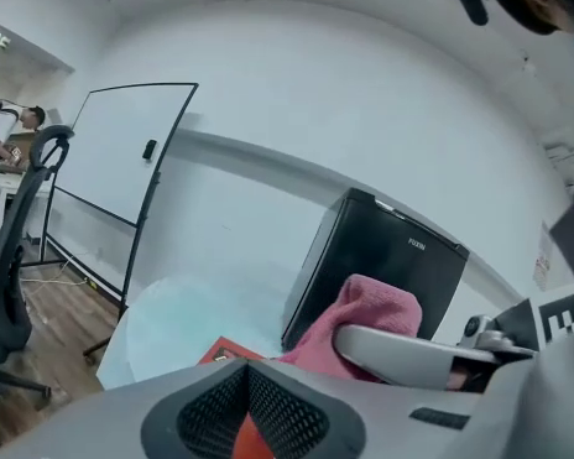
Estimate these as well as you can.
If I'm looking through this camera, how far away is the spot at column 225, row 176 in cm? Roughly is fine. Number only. 112
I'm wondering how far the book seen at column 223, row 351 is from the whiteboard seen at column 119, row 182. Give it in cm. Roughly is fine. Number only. 113
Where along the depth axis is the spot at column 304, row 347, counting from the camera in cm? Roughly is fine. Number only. 12
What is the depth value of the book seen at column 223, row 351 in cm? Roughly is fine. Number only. 30
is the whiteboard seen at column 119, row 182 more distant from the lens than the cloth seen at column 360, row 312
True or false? True
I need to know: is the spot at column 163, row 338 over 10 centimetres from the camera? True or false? True
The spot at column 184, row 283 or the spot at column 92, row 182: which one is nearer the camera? spot at column 184, row 283
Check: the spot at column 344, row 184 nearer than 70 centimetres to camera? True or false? False
